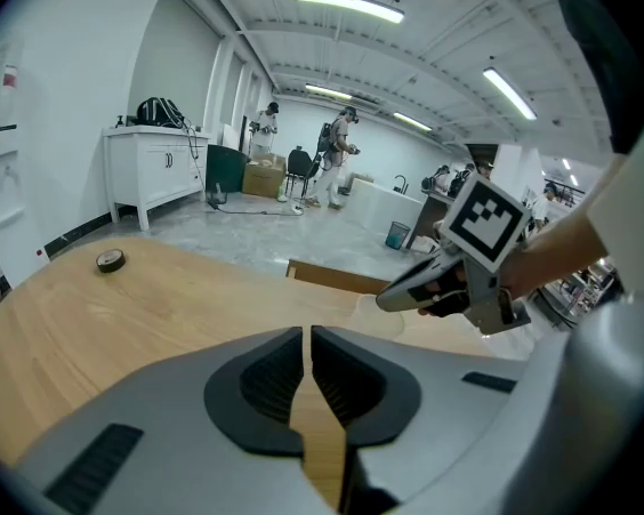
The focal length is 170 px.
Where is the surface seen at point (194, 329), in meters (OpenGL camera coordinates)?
(-0.165, -0.098, -0.185)

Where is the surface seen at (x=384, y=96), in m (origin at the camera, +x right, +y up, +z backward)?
(1.575, 3.781, -3.047)

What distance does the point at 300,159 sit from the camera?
2.639 meters

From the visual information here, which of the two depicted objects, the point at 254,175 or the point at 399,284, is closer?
the point at 399,284

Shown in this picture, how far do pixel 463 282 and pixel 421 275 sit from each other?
0.139ft

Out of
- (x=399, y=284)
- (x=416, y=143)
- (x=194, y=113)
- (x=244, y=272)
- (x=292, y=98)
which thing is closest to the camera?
(x=399, y=284)

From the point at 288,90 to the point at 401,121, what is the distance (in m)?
3.494

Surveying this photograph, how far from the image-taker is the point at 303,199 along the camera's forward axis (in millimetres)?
2902

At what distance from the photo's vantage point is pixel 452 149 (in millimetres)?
4475

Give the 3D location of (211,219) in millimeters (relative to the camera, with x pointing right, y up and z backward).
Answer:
(-1017, 343, -1386)

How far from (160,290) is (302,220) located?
70.69 inches

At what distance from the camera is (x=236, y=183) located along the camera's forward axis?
85.74 inches

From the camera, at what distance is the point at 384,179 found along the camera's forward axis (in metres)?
5.025

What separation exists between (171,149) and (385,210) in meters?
2.376

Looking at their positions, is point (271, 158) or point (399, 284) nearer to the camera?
point (399, 284)

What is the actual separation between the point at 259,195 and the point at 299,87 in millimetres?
3985

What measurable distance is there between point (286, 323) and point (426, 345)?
251mm

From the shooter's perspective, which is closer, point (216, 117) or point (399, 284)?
point (399, 284)

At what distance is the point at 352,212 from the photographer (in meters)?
2.873

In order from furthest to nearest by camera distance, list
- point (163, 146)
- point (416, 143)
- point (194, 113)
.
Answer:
point (416, 143), point (194, 113), point (163, 146)

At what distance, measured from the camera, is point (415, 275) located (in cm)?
18.7

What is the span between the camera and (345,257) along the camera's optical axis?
1451 millimetres

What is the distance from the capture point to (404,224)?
2250 mm
